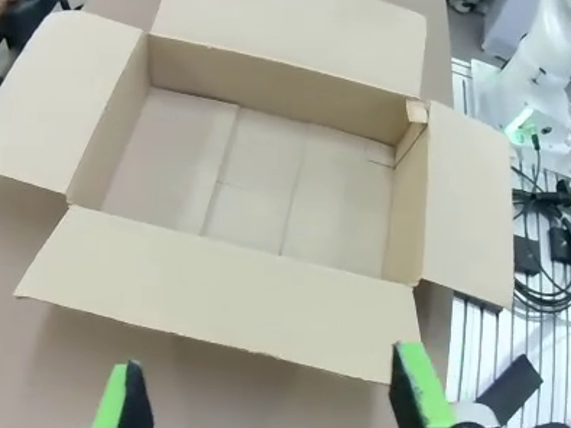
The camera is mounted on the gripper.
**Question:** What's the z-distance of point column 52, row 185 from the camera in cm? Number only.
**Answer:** 46.7

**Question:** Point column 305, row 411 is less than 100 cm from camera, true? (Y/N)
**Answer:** Y

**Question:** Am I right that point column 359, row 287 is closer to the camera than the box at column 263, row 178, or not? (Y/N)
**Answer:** Y

